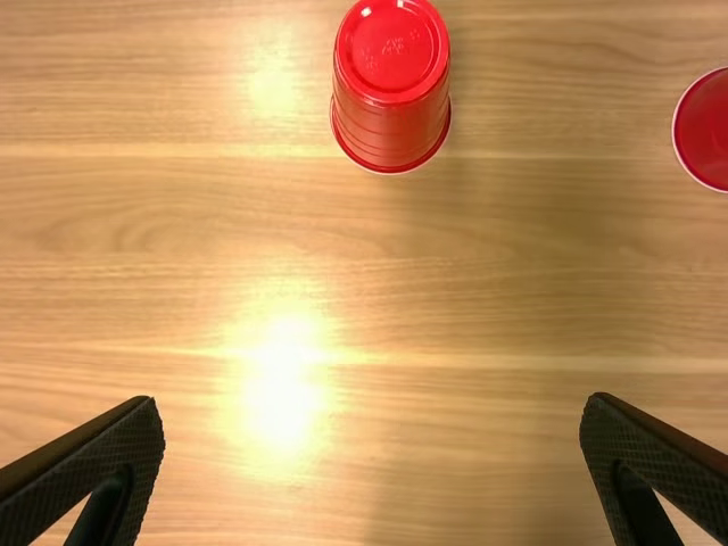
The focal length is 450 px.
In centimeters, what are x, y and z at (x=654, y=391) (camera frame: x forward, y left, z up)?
(34.9, -22.7, -9.6)

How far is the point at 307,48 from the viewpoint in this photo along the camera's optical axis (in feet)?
1.137

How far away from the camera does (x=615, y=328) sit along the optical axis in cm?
34.8

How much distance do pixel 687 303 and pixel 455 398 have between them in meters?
0.197

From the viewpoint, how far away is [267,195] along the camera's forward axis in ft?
1.157

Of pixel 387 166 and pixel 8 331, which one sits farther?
pixel 8 331

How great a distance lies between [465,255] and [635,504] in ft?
0.947

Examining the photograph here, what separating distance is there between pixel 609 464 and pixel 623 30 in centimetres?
37.7

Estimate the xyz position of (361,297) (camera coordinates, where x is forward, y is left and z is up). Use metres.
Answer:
(0.354, 0.005, -0.021)

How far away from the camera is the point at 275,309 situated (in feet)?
1.170

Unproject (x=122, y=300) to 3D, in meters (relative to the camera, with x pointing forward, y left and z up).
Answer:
(0.360, 0.200, -0.024)

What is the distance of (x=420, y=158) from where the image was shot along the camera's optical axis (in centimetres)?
34.1

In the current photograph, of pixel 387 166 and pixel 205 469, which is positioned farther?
pixel 205 469

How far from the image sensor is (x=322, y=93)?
0.348 meters

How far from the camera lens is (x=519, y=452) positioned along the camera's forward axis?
0.355 metres

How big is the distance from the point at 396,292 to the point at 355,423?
4.36 inches

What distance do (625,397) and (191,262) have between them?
0.362 meters

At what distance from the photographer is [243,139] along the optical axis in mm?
351

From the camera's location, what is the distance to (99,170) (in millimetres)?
356

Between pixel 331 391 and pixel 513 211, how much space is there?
0.667 ft
